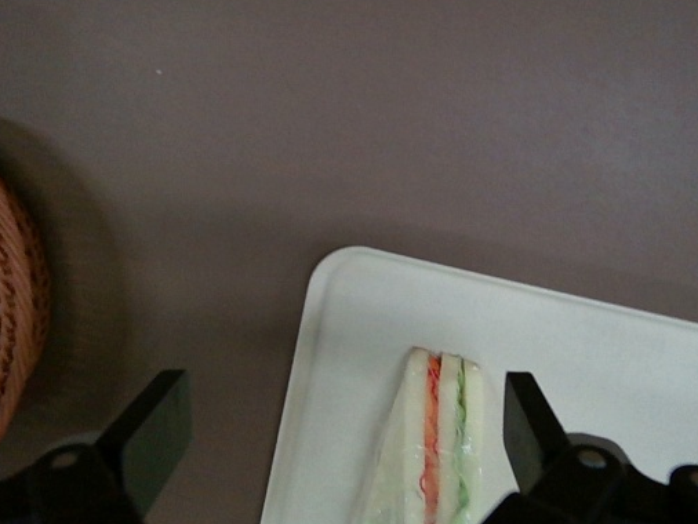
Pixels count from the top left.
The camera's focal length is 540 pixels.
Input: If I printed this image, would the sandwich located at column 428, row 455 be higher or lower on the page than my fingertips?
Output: Lower
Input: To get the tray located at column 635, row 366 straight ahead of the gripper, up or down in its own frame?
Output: Down
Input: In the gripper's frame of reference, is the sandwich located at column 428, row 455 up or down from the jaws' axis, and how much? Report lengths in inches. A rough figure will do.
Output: Down: 6 inches
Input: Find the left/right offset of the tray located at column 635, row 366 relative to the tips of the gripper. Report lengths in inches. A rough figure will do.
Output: Right: 7 inches
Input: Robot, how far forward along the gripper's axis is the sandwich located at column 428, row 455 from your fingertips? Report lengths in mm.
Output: 170 millimetres
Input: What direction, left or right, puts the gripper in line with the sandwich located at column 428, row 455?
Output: Right
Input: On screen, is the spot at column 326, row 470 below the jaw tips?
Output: Yes
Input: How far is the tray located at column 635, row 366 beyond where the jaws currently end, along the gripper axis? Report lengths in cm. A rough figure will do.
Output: 17 centimetres
